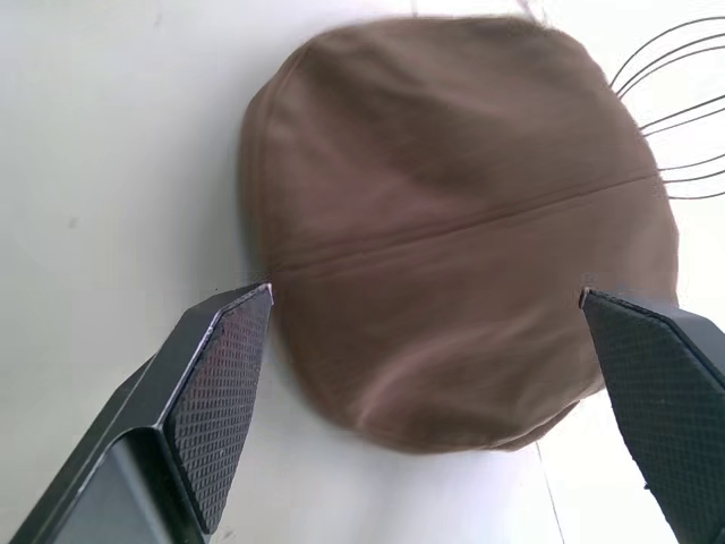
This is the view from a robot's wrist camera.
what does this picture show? it shows a soft brown item that looks like a cap on a white surface, with a gripper's two fingers at the lower edges.
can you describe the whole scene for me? a brown flat cap or something like it lies on a pale, glossy surface, with a seam running across it. two dark gripper fingers with textured pads reach in from the lower left and lower right. some thin dark curved wires or lines show at the upper right.
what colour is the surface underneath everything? it's white or a very pale grey.
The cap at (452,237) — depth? 6.3 inches.
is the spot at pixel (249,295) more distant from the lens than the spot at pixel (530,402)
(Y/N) N.
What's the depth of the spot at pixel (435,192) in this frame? 6.5 inches.
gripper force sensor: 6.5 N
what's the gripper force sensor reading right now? 6.5 N
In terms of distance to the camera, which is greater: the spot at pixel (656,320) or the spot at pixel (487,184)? The spot at pixel (487,184).
